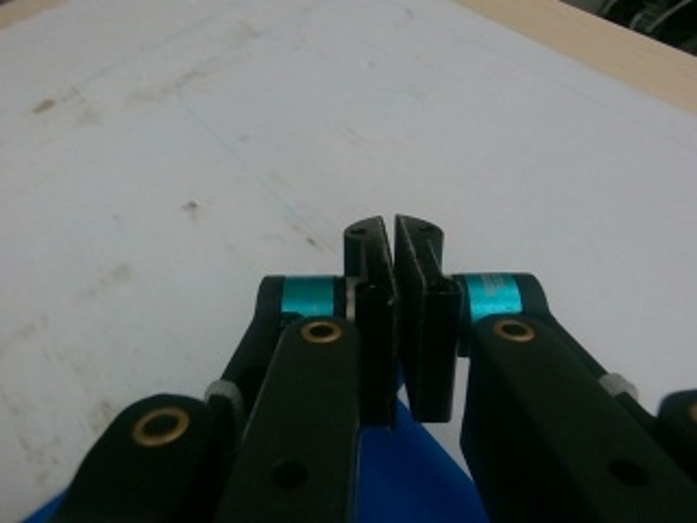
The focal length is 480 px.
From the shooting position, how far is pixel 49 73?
35.9cm

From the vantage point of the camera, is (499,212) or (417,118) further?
(417,118)

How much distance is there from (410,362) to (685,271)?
0.183 meters

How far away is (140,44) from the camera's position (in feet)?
1.206

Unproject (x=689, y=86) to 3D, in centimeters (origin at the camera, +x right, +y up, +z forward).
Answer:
(19.9, 10.3, 27.8)

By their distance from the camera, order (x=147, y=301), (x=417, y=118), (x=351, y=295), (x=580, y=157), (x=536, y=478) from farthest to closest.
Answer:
1. (x=417, y=118)
2. (x=580, y=157)
3. (x=147, y=301)
4. (x=351, y=295)
5. (x=536, y=478)

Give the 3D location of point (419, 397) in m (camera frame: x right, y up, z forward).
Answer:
(0.013, -0.026, 0.089)

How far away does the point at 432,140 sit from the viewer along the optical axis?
0.896ft

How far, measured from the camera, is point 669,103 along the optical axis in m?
0.271

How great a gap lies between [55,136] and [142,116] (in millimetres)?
60

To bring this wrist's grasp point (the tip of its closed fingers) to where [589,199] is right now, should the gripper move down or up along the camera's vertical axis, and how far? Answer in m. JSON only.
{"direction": "up", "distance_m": 0.038}

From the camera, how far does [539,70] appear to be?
29.9cm

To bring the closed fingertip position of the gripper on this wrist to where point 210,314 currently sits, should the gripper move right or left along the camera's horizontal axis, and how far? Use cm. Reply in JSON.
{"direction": "left", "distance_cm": 7.2}

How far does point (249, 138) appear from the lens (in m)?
0.290

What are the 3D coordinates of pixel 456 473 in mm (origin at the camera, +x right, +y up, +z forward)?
(39, -77, 172)

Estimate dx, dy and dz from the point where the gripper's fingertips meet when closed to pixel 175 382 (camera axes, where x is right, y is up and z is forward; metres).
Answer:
(-0.083, -0.046, 0.093)

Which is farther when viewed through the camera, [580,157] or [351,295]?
[580,157]

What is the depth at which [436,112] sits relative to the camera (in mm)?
286

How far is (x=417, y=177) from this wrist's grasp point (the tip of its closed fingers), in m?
0.158

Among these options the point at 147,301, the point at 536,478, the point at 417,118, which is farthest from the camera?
the point at 417,118

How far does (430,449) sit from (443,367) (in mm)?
105

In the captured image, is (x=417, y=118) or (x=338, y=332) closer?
(x=338, y=332)

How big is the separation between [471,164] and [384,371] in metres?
0.198

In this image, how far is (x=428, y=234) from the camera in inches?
4.01

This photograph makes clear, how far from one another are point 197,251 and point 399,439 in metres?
0.138

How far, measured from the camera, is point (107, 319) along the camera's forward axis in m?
0.227

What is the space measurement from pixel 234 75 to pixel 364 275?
0.940 feet
